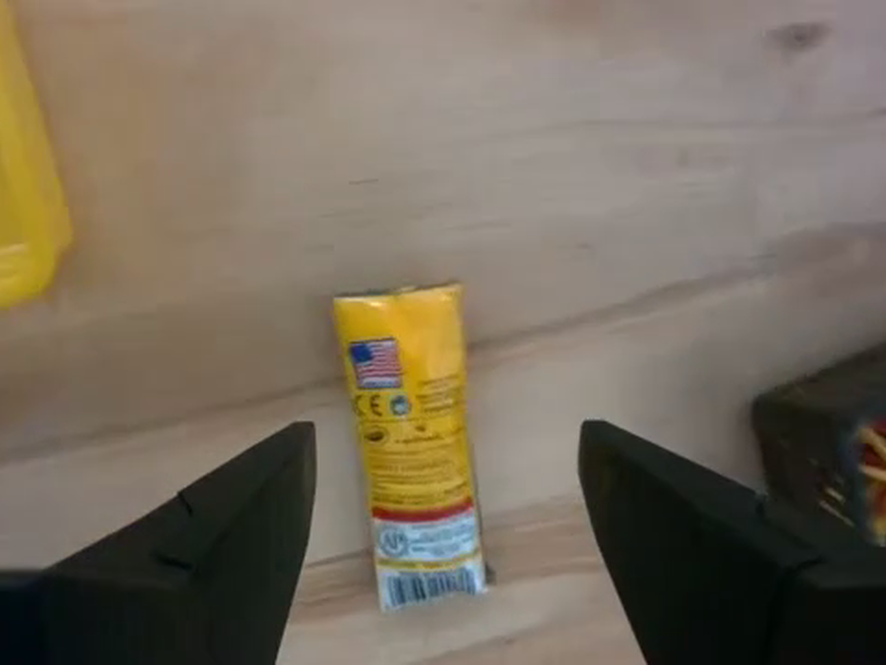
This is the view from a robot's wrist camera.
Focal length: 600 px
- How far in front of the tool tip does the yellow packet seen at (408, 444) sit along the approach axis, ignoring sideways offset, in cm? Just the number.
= 4.8
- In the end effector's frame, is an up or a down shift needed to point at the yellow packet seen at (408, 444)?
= down
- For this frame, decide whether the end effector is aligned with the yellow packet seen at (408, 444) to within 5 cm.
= Yes.
